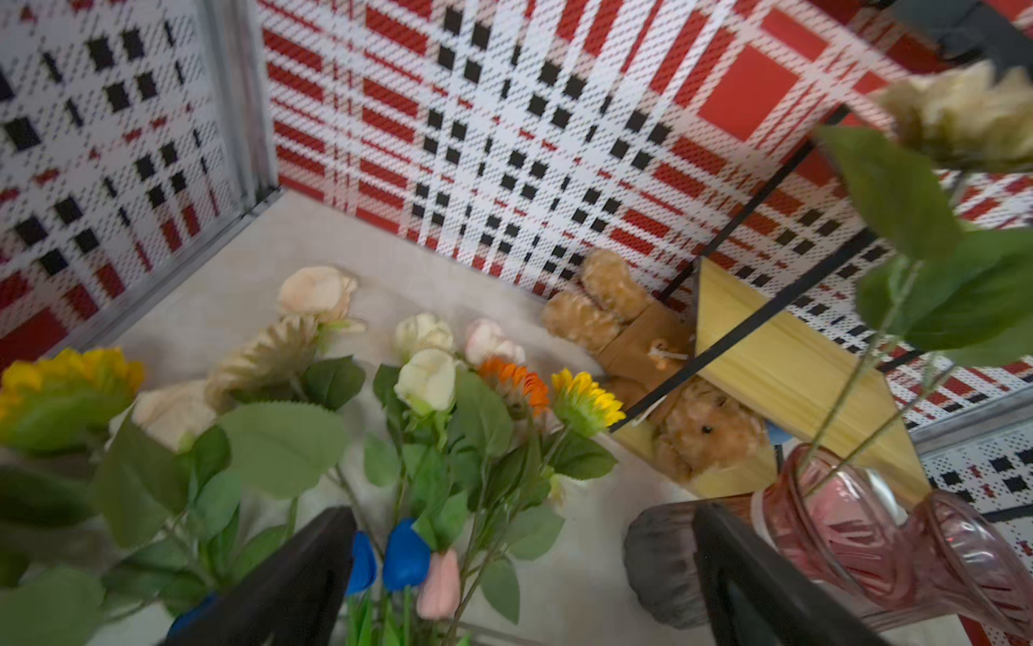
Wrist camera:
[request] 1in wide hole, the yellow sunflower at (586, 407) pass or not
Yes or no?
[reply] no
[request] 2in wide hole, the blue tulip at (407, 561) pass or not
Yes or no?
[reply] yes
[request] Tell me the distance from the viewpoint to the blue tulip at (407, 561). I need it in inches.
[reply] That's 10.9in.
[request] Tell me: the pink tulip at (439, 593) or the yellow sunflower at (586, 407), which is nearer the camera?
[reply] The pink tulip is nearer the lens.
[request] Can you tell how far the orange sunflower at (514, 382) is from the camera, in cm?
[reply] The orange sunflower at (514, 382) sits about 38.5cm away.
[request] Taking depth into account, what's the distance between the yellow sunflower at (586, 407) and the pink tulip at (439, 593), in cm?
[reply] Roughly 20.3cm.
